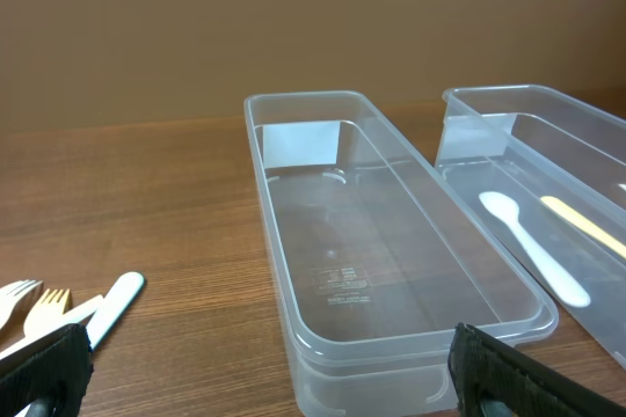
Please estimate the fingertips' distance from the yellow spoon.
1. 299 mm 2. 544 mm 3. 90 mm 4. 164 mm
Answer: 1.
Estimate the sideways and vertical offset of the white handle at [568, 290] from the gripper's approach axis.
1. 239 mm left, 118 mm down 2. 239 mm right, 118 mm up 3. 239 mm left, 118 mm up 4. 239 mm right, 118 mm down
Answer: 4.
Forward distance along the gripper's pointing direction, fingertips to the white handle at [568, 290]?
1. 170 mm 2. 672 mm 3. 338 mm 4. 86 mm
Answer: 1.
